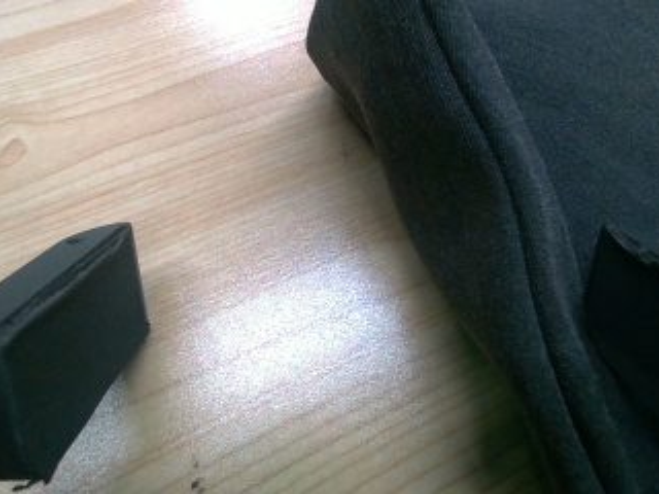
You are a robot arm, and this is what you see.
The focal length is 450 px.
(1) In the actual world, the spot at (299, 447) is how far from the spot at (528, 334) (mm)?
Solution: 48 mm
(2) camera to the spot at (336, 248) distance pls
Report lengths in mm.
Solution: 103 mm
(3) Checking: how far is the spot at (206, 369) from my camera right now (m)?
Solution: 0.092 m
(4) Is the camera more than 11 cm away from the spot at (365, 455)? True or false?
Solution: false
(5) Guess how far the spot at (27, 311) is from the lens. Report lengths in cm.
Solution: 5.8 cm
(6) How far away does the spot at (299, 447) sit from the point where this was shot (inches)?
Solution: 3.4 in
